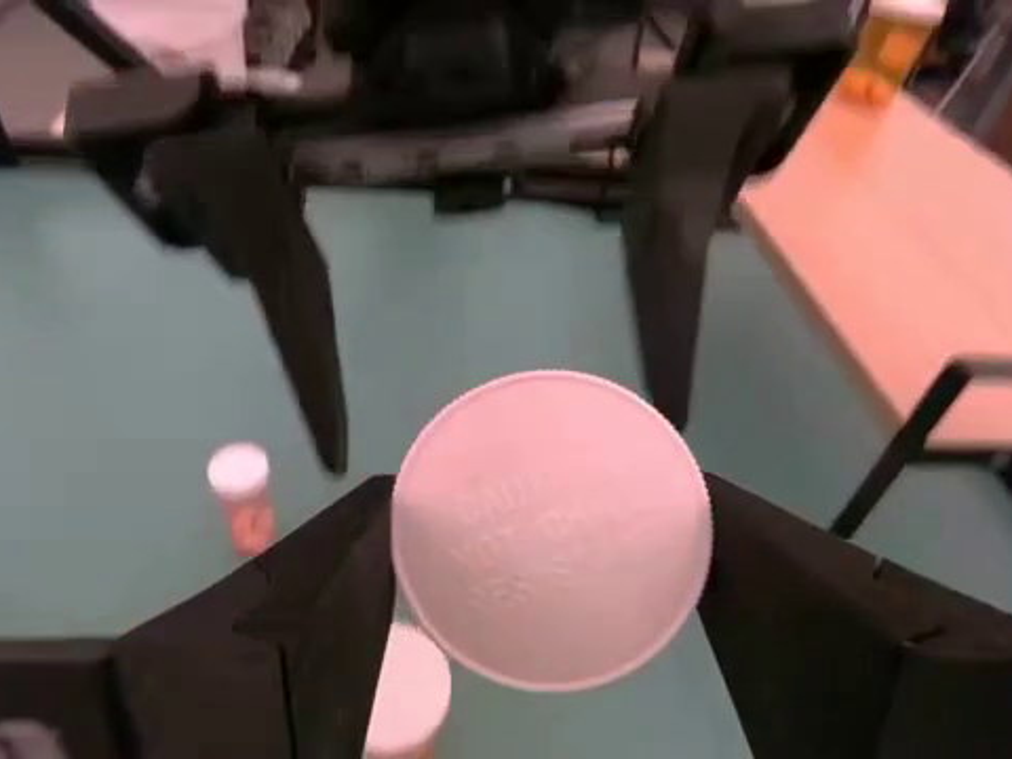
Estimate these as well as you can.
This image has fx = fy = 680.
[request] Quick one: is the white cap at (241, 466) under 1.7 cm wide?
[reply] No.
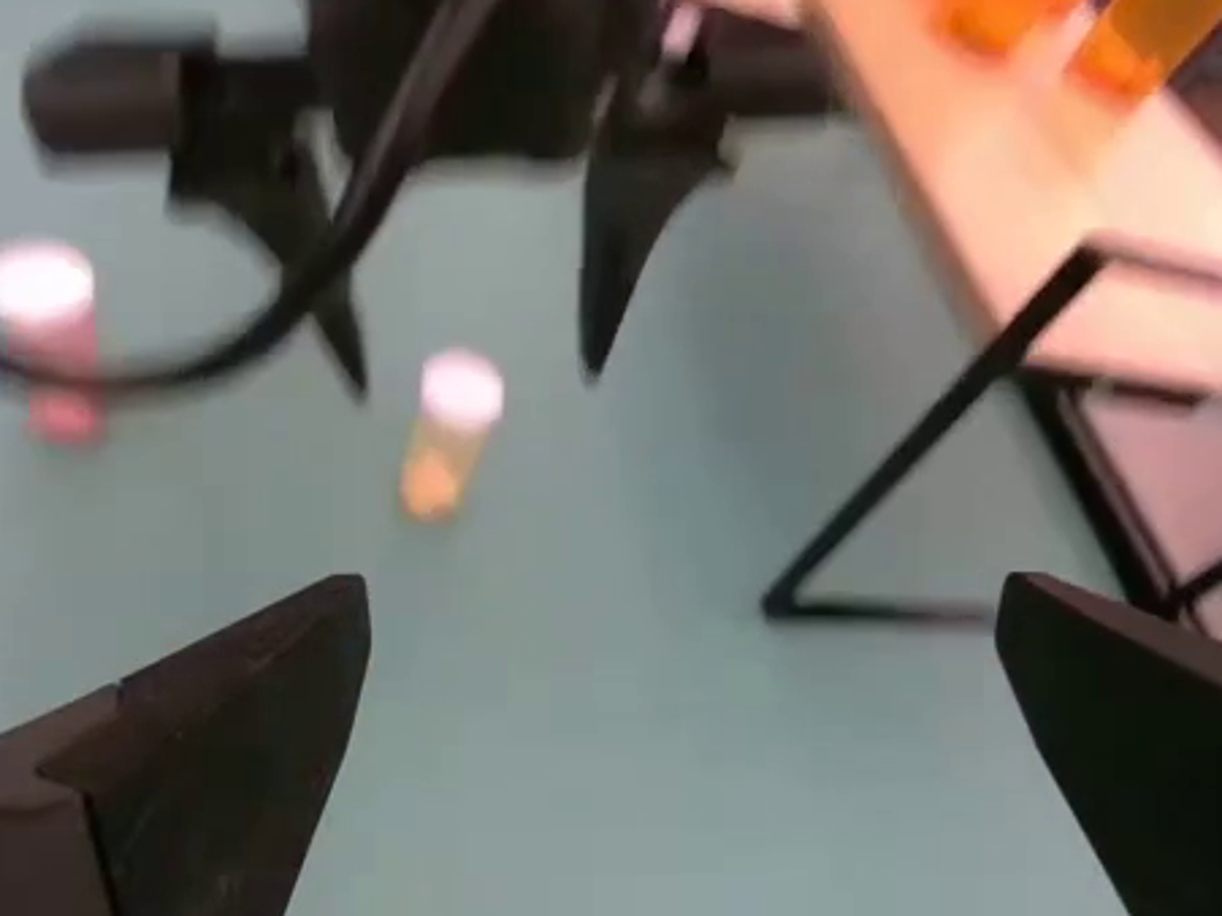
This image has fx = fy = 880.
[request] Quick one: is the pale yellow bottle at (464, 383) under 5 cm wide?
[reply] Yes.
